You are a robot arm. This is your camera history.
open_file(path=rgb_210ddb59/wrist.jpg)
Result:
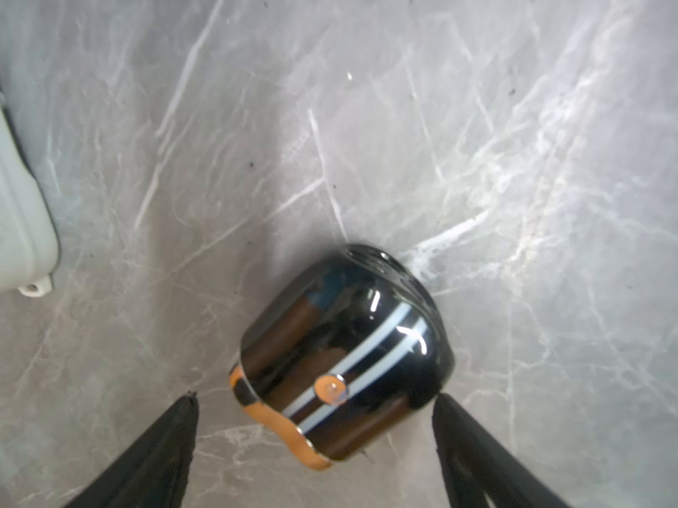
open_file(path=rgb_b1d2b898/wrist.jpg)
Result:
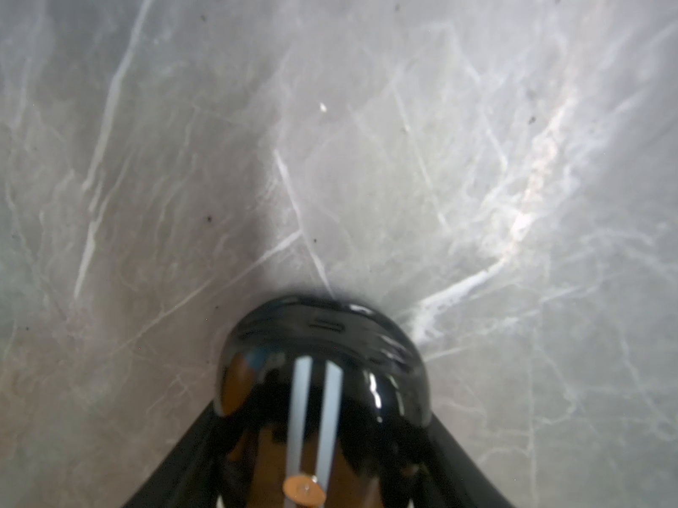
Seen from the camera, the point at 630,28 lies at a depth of 5.7 cm.
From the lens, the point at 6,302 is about 9.9 cm away.
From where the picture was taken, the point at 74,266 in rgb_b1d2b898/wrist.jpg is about 8.9 cm away.
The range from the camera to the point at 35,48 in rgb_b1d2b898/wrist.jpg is 6.5 cm.
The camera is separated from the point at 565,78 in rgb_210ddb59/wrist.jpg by 7.9 cm.
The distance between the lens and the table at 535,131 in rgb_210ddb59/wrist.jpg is 8.4 cm.
